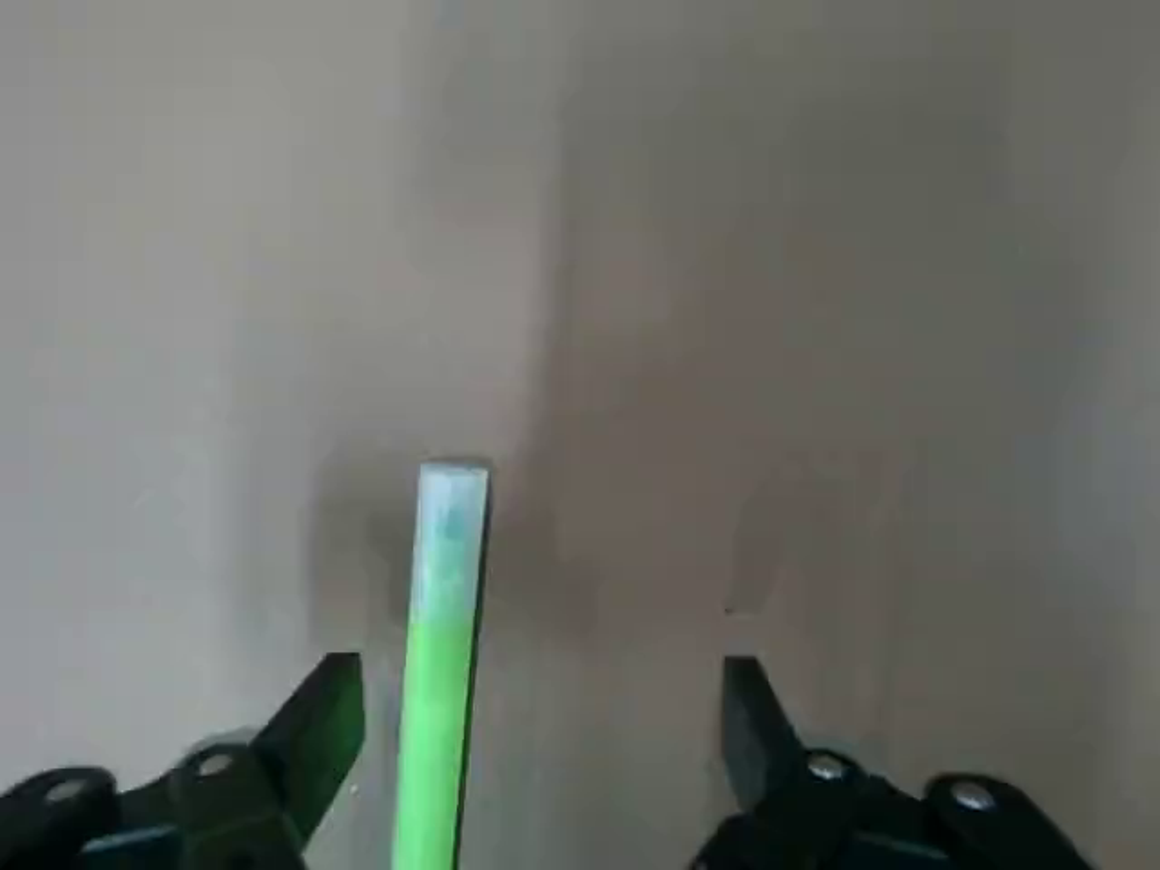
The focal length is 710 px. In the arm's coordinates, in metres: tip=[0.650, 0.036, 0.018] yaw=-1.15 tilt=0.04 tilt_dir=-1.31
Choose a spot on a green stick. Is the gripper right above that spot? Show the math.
Green stick: pixel (439, 662)
Where the gripper would land: (547, 652)
Offset right in the image ~ -0.024 m
Offset up in the image ~ 0.003 m
Image right, in the arm's axes = (cos(yaw), sin(yaw)) = (cos(-1.15), sin(-1.15)) = (0.408, -0.913)
Image up, in the arm's axes = (-sin(yaw), cos(yaw)) = (0.913, 0.408)
Move = offset right * image right + offset up * image up = -0.024 * (0.408, -0.913) + 0.003 * (0.913, 0.408) = (-0.007, 0.023) m
New position = tip + move = (0.650, 0.036) + (-0.007, 0.023) = (0.643, 0.059) m
Length of the move = sqrt((-0.007)**2 + 0.023**2) = 0.024 m
Lined up (within 0.02 m)? 0.024 >= 0.02, so no
